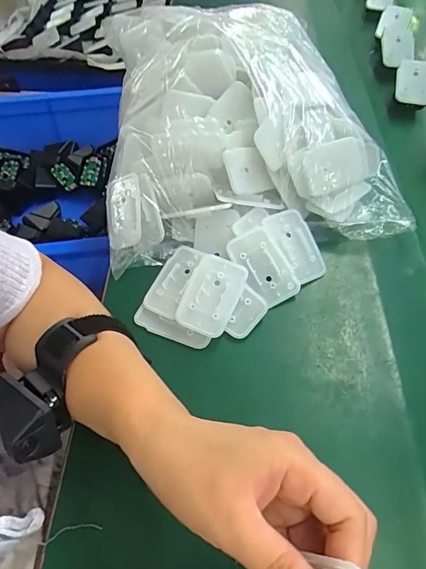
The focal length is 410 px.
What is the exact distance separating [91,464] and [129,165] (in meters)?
0.258

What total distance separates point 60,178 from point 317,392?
2.055 feet

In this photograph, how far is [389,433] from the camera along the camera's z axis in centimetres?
30.2

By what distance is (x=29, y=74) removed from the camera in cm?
85.6

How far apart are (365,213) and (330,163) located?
58mm

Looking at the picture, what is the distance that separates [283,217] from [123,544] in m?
0.282

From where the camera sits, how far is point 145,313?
1.158 ft

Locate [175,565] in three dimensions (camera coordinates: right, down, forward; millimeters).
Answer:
(-23, 175, 262)

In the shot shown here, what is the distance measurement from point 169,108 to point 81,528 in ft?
1.097

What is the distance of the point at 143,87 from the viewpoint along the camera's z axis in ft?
1.314

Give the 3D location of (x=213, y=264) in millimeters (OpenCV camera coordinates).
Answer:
(1, -18, 355)

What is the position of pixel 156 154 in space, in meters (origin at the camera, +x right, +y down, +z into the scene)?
(-0.052, -0.120, 0.371)

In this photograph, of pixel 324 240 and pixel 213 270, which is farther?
pixel 324 240

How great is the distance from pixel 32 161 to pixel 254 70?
1.752ft

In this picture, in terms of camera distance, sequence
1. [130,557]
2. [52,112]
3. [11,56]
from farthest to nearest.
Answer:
[11,56], [52,112], [130,557]

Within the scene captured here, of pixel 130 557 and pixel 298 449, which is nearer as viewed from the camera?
pixel 298 449

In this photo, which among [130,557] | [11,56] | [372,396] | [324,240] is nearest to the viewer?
[130,557]

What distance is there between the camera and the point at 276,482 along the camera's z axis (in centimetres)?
19.4

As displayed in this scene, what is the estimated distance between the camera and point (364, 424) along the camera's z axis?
0.308 m

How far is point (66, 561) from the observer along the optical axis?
263mm

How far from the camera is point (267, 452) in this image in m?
0.197

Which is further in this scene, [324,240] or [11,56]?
[11,56]

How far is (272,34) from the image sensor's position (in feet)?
1.346
